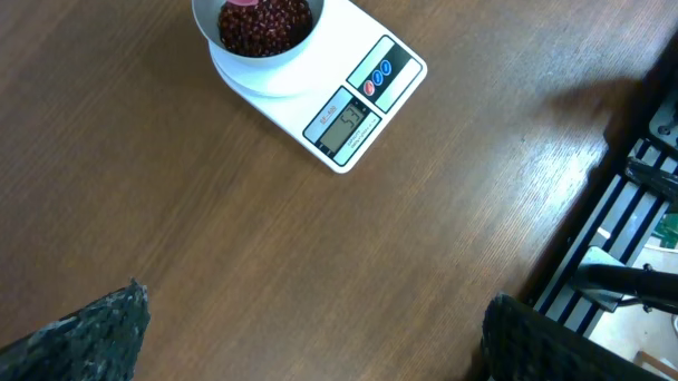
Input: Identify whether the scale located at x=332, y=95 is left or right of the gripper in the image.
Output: right
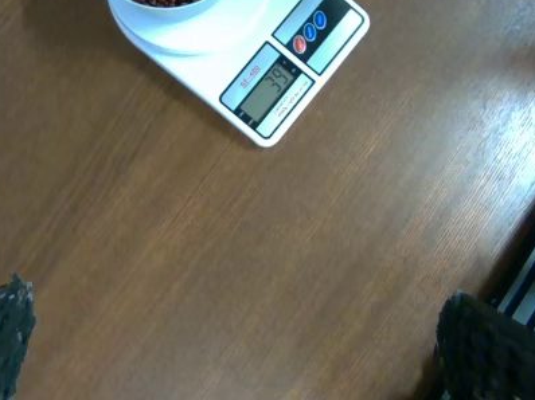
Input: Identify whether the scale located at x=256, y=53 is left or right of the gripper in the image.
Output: right
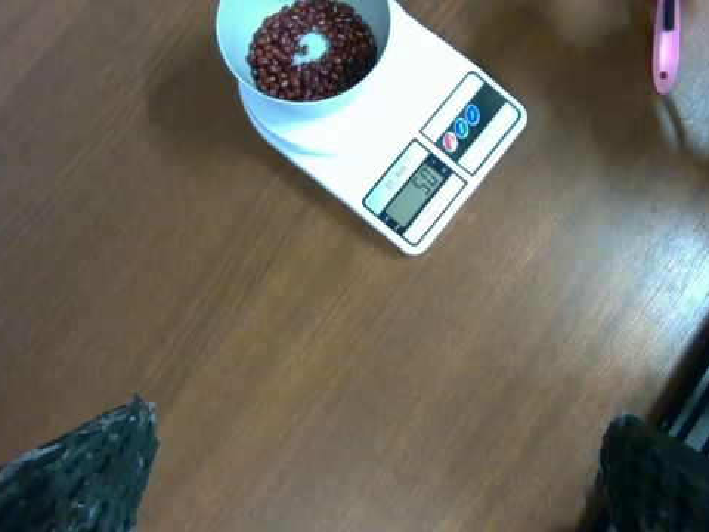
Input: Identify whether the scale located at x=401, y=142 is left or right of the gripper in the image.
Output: right
